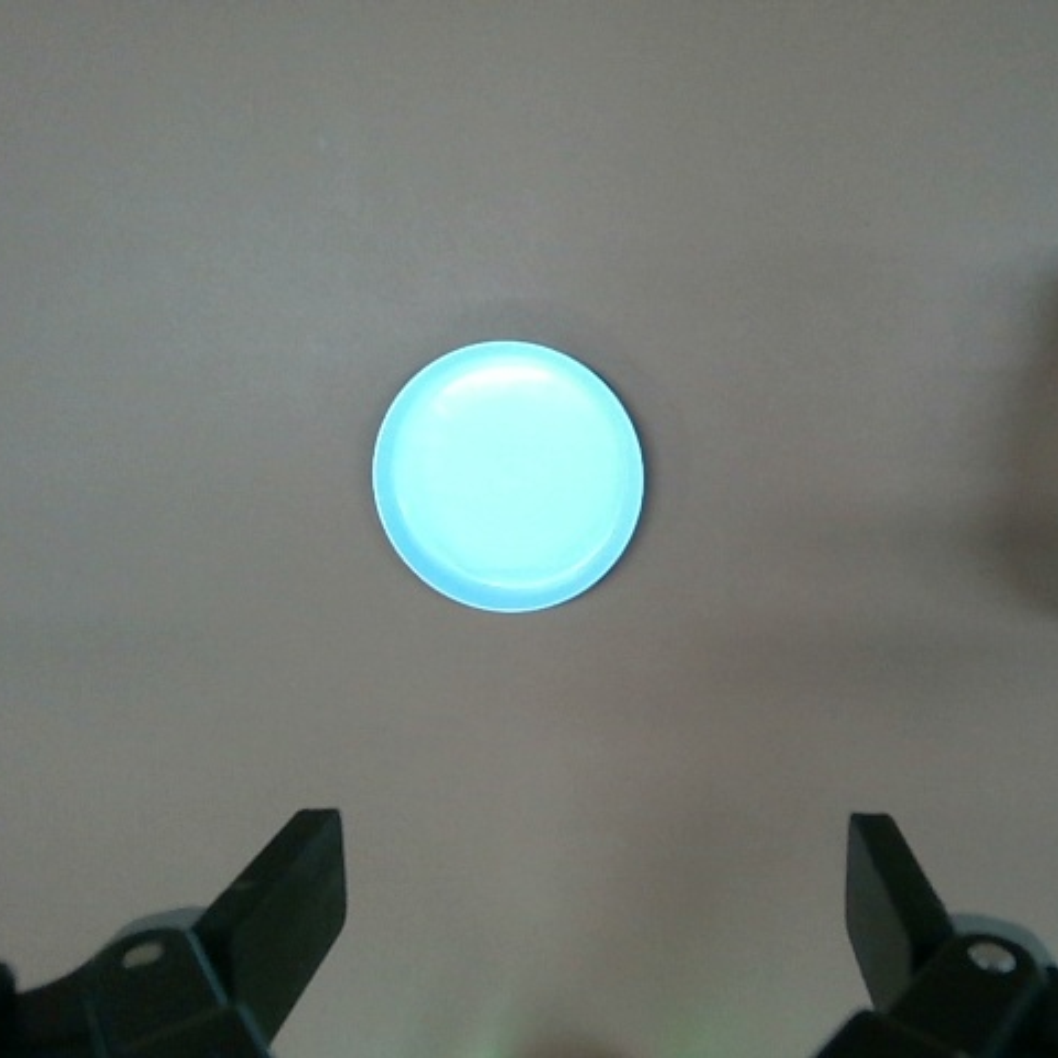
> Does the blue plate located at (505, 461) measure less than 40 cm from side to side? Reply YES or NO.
YES.
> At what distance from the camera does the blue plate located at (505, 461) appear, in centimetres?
59.6
